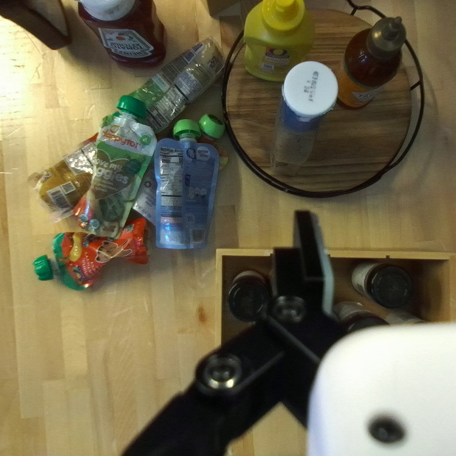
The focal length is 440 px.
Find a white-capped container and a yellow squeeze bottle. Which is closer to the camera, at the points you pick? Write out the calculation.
White-capped container: pixel (311, 82), depth: about 33.4 cm
Yellow squeeze bottle: pixel (280, 31), depth: about 40.7 cm
Depths: 33.4 < 40.7
Closer: white-capped container
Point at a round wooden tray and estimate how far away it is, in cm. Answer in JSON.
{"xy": [362, 133], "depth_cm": 54.2}
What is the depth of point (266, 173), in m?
0.54
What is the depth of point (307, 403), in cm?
11.2
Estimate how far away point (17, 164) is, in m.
0.55
